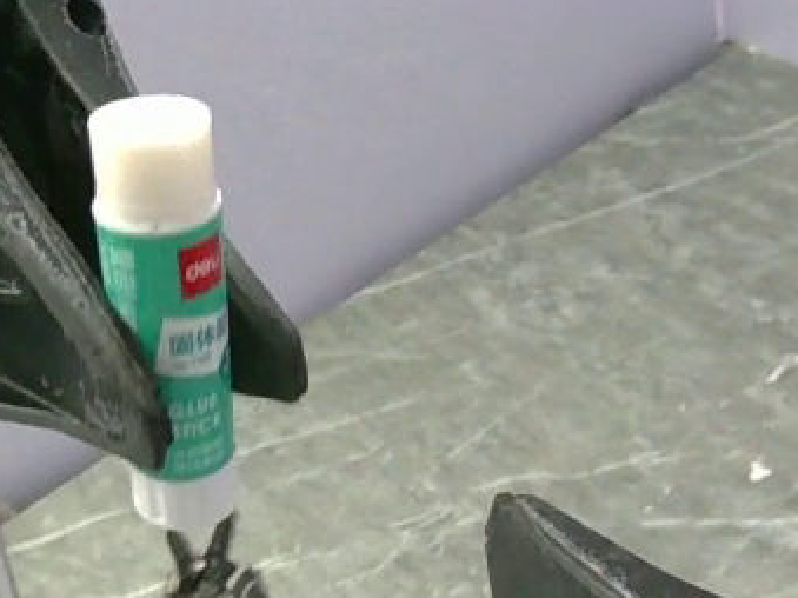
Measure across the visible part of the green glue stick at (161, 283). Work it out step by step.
Real size ~ 7.2 cm
Edge pixels: (149, 95), (177, 529)
Size in the image = sqrt((177 - 149)**2 + (529 - 95)**2) = 435 px
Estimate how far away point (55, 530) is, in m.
0.774
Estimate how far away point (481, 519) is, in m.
0.620
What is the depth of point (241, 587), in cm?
65.5
